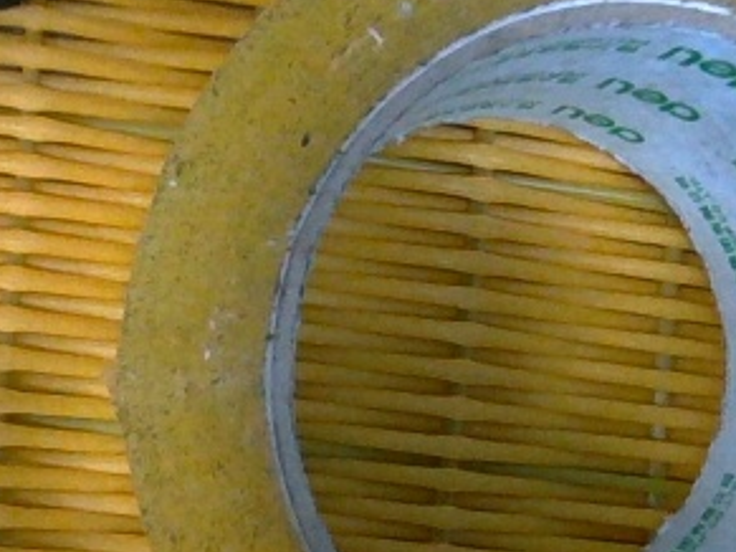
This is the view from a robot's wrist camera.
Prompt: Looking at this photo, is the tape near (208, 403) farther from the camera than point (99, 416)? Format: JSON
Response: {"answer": false}

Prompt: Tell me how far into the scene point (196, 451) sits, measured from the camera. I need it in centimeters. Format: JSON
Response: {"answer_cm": 10.0}

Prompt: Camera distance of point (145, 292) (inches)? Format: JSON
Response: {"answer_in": 3.9}

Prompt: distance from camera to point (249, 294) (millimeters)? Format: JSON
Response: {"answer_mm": 102}

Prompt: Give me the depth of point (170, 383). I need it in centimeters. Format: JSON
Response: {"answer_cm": 10.0}

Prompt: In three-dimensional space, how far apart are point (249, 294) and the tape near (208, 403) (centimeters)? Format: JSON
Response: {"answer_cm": 1.2}

